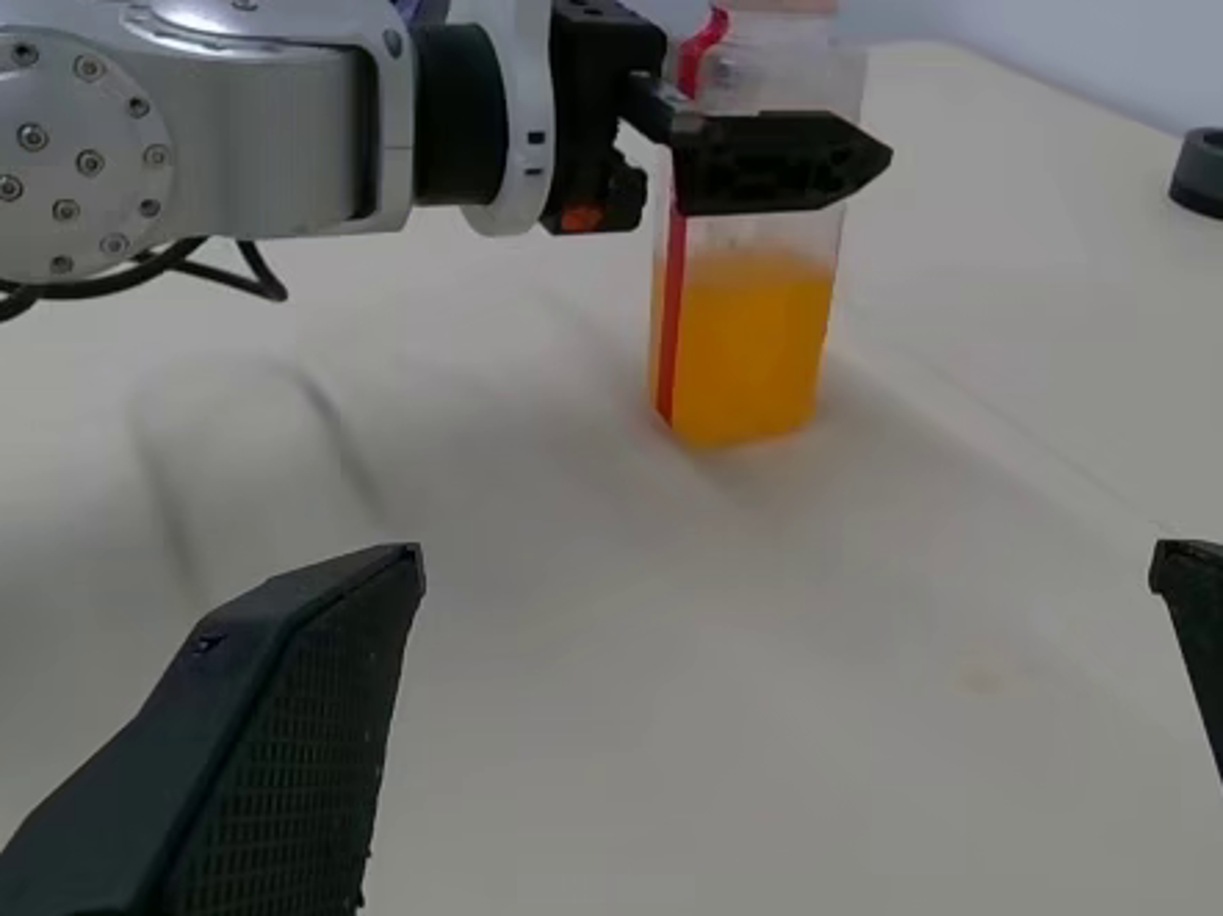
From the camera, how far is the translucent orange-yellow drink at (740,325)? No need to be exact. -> Around 34 cm
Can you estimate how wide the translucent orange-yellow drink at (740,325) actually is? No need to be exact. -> Around 5 cm
